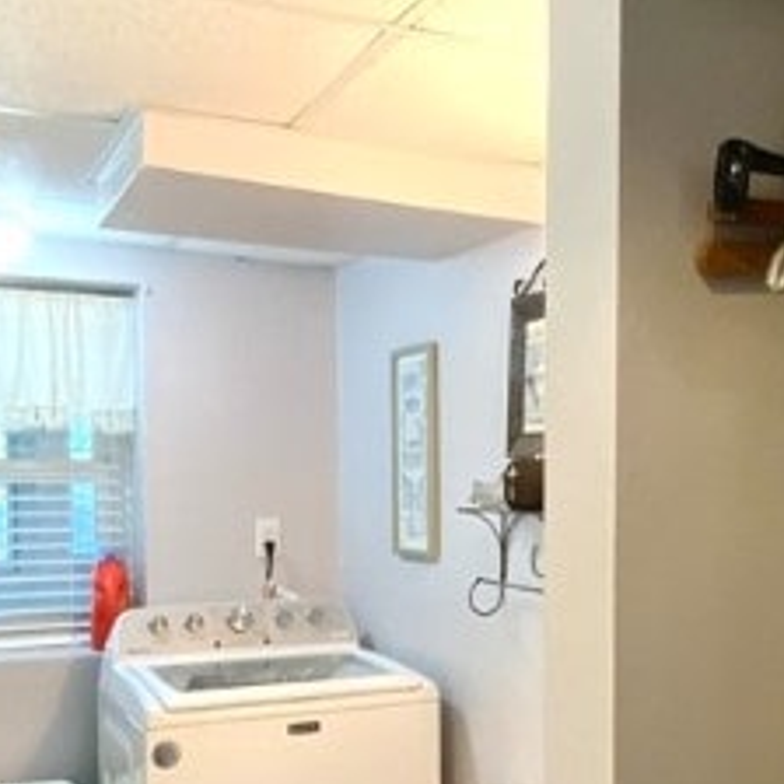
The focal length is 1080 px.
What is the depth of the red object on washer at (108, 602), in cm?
320.9
